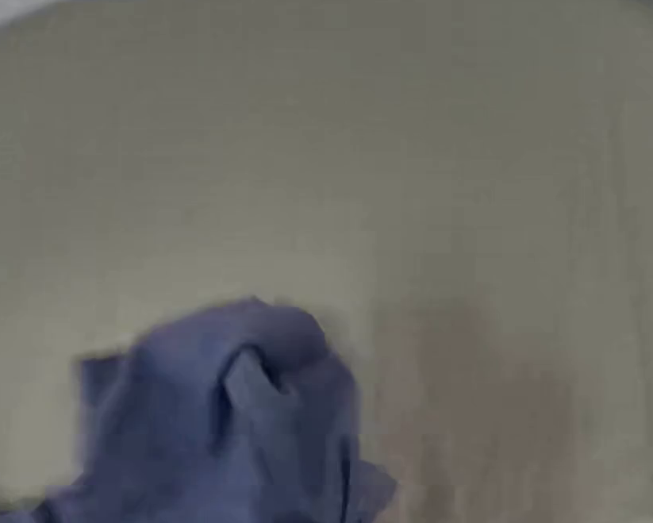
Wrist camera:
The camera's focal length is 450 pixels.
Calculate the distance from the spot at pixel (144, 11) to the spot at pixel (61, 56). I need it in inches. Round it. The direct distance between the spot at pixel (144, 11) and the spot at pixel (61, 56) works out to 5 inches.
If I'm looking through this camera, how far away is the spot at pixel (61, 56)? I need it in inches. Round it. The estimated depth of the spot at pixel (61, 56) from the camera is 18 inches.
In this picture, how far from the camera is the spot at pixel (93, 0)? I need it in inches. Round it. The spot at pixel (93, 0) has a depth from the camera of 24 inches.
